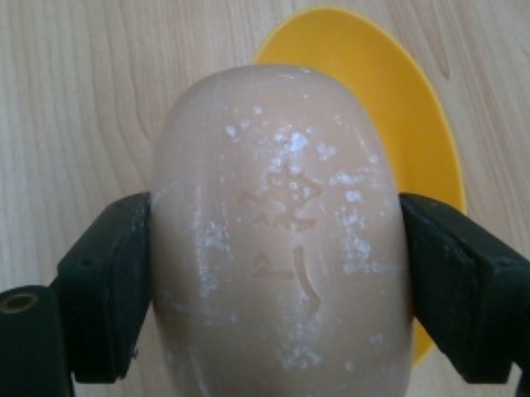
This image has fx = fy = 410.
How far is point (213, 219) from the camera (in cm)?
7.8
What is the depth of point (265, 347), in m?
0.073
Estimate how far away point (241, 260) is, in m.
0.075
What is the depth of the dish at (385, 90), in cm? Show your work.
True size ≈ 8.2 cm
Opposite edges: (290, 19), (460, 171)
Apparent size = sqrt((460 - 290)^2 + (171 - 19)^2) = 228 px
Depth = focal length * true size / apparent size = 410 * 8.2 / 228 = 14.7 cm
